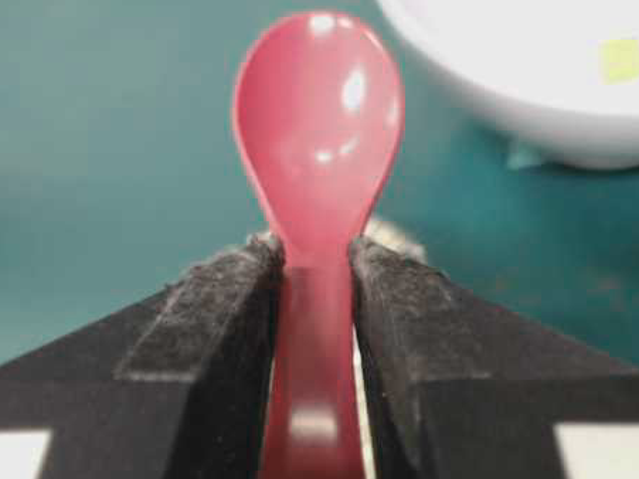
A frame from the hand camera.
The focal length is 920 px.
<question>The surface at (x=575, y=74) and the surface at (x=615, y=337): which one is nearer to the camera?</question>
<answer>surface at (x=615, y=337)</answer>
<question>the depth at the point @ (x=622, y=61)? Measure in cm. Just the number.</question>
<answer>28.7</answer>
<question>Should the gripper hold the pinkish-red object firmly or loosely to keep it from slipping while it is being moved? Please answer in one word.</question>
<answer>Firmly</answer>
<question>From where the camera sits, does the surface at (x=482, y=207) lie nearer than the surface at (x=601, y=441)? Answer yes or no.</question>
<answer>no</answer>
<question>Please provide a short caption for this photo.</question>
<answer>Gripper holding a pinkish-red spoon</answer>
<question>I'd like to know the distance between the surface at (x=301, y=206) and the point @ (x=622, y=61). Measure in cm. Just the number.</question>
<answer>15.8</answer>
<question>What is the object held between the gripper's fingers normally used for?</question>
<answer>It is normally used for scooping, stirring or eating food.</answer>
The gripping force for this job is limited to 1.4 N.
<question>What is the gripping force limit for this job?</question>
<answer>The gripping force limit for this job is 1.4 N.</answer>
